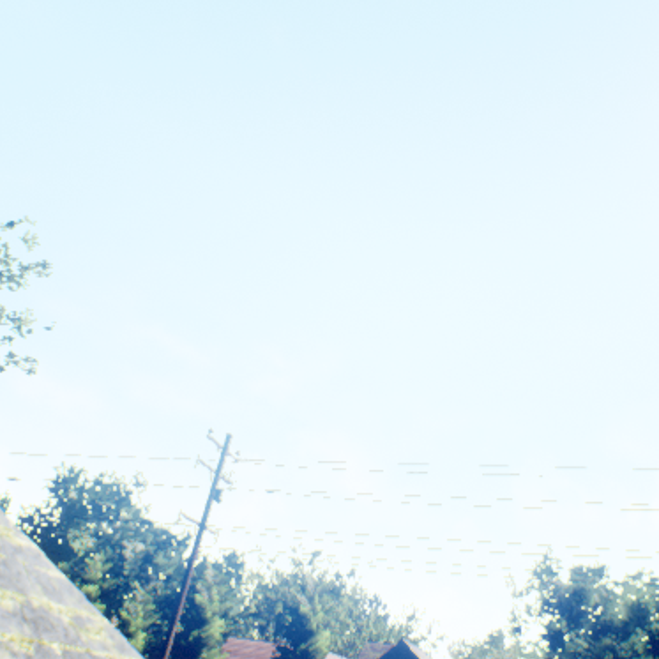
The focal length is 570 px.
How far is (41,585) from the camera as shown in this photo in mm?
4132

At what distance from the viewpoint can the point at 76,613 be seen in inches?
166

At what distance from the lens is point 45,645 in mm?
3634

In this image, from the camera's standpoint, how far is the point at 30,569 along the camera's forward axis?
4185mm

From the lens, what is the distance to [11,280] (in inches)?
1075

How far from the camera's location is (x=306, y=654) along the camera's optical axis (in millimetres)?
29775

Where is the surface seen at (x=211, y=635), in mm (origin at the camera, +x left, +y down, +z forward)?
(6261, 16914, 32335)

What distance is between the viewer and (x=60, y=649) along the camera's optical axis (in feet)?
12.2

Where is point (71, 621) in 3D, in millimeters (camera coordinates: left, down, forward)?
(1722, 1990, 4080)

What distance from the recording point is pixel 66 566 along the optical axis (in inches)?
1629

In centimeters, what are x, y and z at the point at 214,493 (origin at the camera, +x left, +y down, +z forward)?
(356, 532, 1886)

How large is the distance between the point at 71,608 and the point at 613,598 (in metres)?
88.3

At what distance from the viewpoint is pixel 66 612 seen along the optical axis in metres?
4.11
